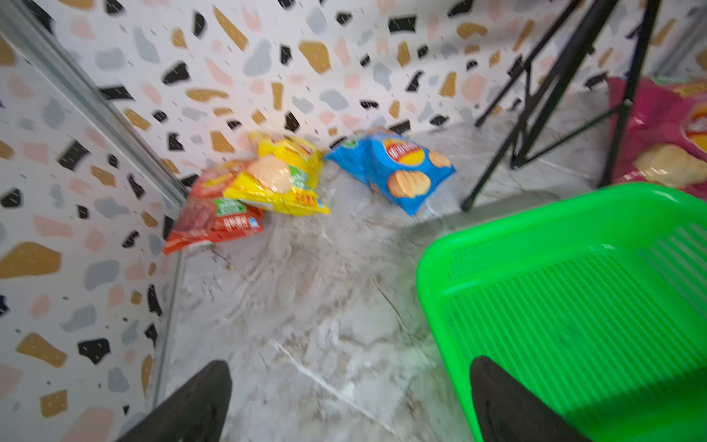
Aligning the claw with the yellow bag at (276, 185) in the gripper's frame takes 4.5 in left and 1.3 in down.
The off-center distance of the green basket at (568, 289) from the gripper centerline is 12.2 in right.
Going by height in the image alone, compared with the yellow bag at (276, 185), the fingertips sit lower.
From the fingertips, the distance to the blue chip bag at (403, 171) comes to 13.5 in.
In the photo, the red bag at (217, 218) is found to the left of the gripper.
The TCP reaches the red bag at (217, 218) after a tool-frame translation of 8.3 in left, 3.1 in down and 11.6 in forward.
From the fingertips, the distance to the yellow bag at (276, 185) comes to 13.1 in.
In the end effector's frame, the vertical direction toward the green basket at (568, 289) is down.
